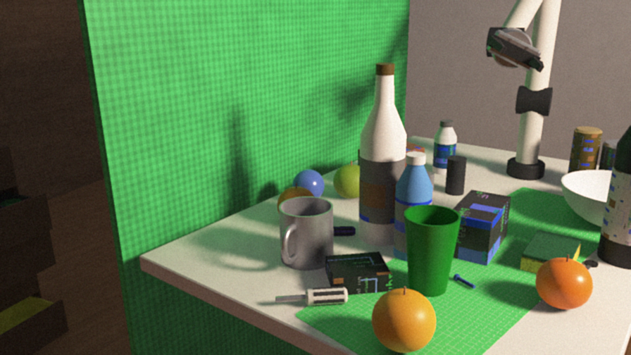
Input: What's the z-distance of the box at (x=481, y=225) from the camera? Report lengths in mm. Roughly is fine. Tell me briefly.
Output: The box at (x=481, y=225) sits about 798 millimetres away.
Input: Can you tell me which is farther away, the can at (x=584, y=148) or the point at (x=466, y=229)? Tell me briefly.
Output: The can at (x=584, y=148) sits farther back.
Input: please estimate depth for the ball at (x=310, y=182)
Report lengths in mm. Roughly is fine. Tell me briefly.
Output: Approximately 1045 millimetres.
